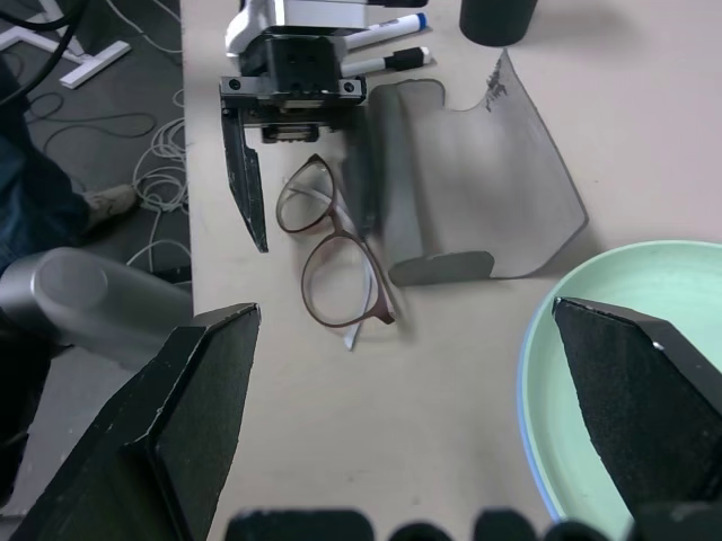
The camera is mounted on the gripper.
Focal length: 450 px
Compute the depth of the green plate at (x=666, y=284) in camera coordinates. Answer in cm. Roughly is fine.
24 centimetres
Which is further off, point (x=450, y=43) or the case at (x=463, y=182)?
point (x=450, y=43)
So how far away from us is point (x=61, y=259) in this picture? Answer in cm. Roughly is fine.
38 centimetres
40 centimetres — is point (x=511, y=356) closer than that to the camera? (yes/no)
yes
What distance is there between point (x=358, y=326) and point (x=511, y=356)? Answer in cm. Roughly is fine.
8 centimetres
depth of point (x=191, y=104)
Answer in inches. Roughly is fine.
13 inches
